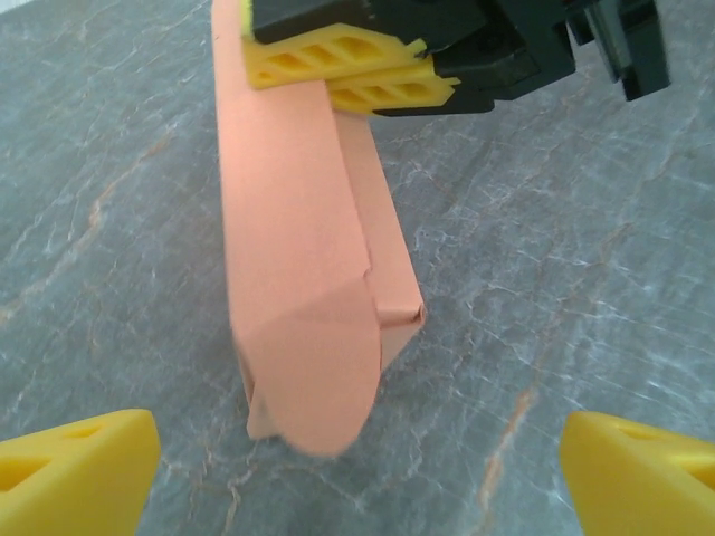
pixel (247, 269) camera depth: 104 mm
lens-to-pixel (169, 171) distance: 278 mm
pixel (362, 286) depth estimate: 90 mm
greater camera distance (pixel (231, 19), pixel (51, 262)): pixel (51, 262)
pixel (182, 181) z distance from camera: 273 mm
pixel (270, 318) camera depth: 98 mm
